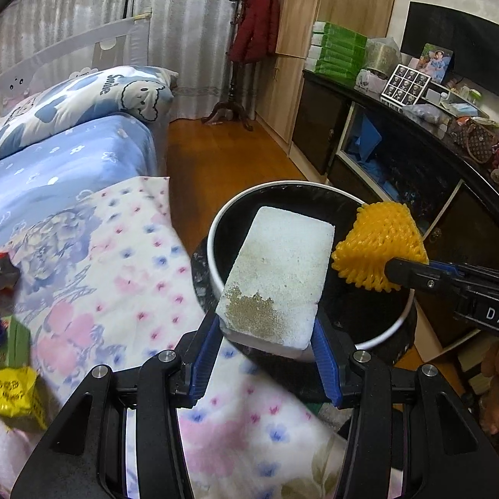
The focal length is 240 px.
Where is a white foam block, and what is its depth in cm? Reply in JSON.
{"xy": [267, 307], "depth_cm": 10.8}
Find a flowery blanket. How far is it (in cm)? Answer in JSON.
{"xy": [105, 291], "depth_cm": 18.0}
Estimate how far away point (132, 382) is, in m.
0.065
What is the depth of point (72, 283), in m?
0.177
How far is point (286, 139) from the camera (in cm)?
155.0
